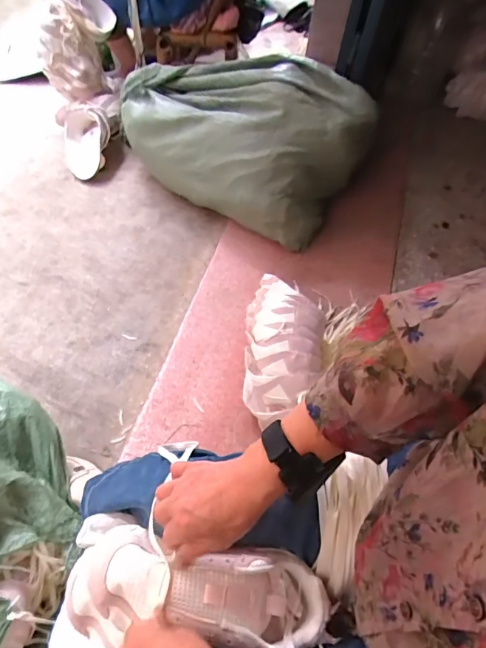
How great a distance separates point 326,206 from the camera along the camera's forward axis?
1.252 metres

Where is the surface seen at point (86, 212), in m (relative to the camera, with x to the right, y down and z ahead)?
(-0.496, -0.353, 1.334)

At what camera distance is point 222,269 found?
3.855 ft

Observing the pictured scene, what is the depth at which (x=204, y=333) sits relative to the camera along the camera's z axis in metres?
1.070

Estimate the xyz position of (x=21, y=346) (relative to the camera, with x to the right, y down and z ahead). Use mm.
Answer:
(-560, 57, 1060)

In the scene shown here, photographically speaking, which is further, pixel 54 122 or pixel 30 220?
pixel 54 122

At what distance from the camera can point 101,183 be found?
4.613 feet

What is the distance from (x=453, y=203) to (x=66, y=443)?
134.1 cm

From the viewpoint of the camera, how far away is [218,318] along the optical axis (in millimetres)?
1102

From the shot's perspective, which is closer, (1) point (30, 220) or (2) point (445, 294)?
(2) point (445, 294)

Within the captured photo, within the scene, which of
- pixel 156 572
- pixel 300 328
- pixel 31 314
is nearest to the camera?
pixel 156 572

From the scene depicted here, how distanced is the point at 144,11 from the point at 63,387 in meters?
1.290

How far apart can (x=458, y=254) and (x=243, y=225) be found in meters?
0.662

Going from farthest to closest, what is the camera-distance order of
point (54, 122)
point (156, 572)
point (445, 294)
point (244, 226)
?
point (54, 122) → point (244, 226) → point (156, 572) → point (445, 294)

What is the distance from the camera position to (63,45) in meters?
1.350

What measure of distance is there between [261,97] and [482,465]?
1.067 metres

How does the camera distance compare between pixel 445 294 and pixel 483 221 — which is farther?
pixel 483 221

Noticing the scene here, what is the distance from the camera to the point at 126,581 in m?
0.400

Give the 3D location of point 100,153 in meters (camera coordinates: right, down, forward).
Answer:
(-0.469, -0.563, 1.385)

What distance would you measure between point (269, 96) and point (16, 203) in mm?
846

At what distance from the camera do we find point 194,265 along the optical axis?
1193mm

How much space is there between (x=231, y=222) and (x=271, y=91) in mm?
360

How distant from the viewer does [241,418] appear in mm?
964
